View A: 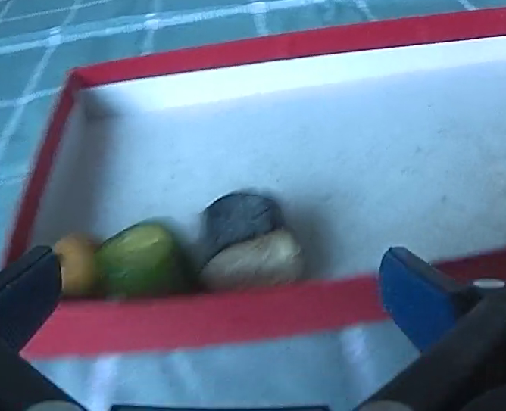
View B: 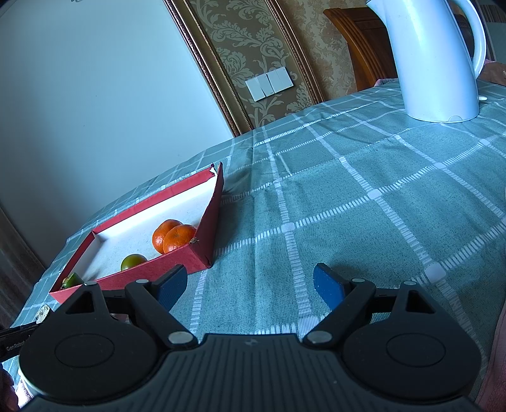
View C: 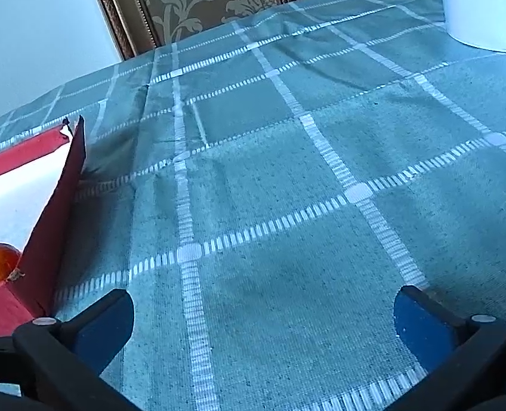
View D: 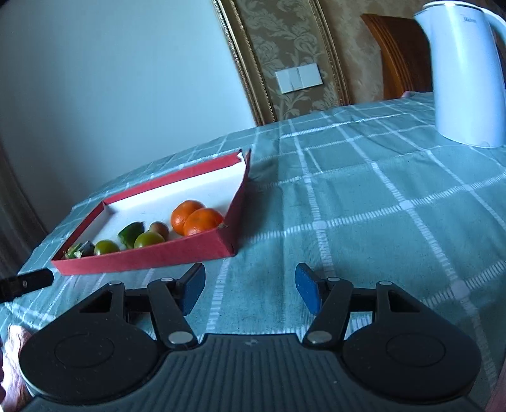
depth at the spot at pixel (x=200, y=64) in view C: 19 in
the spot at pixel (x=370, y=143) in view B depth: 11 in
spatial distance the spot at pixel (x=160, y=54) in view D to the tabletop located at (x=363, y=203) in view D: 35 in
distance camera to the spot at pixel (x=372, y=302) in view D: 3 in
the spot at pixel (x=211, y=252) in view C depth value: 9 in
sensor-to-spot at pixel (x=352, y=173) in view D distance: 11 in
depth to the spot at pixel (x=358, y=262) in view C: 7 in
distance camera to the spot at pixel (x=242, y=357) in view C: 6 in
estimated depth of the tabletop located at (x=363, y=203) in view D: 9 in
